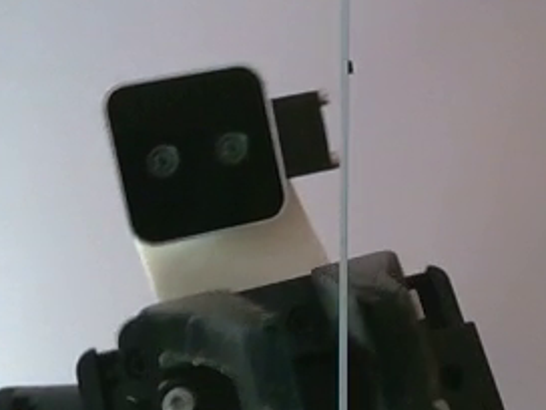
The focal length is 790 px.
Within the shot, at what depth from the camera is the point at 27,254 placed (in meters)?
0.693

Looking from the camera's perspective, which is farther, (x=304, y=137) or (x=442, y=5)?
(x=442, y=5)

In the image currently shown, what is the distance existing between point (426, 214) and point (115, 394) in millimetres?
575

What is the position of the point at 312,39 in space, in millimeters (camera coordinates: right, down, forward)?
(37, -149, 723)

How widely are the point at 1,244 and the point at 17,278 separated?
0.105ft

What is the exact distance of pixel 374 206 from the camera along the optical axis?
733 millimetres

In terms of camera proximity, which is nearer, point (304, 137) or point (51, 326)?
point (304, 137)

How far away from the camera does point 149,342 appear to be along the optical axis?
181mm

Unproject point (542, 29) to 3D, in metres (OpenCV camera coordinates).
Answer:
(0.260, -0.169, 0.748)

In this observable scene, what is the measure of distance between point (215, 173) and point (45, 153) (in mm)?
517

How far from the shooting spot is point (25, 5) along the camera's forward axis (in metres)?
0.689

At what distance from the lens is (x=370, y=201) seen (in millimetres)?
733

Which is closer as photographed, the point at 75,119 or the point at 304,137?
the point at 304,137

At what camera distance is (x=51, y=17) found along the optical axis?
693 millimetres

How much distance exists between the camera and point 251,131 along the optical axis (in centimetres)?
21.2

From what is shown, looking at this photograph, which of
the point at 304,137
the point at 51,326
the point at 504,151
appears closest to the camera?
the point at 304,137

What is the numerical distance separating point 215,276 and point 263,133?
40 mm

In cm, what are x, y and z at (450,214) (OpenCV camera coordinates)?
(17.0, 0.9, 74.2)

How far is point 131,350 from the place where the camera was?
0.188m

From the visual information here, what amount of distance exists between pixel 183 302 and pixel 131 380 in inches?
1.33

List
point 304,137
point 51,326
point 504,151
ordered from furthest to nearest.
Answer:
1. point 504,151
2. point 51,326
3. point 304,137

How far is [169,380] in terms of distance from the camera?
179mm

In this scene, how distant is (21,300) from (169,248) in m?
0.522
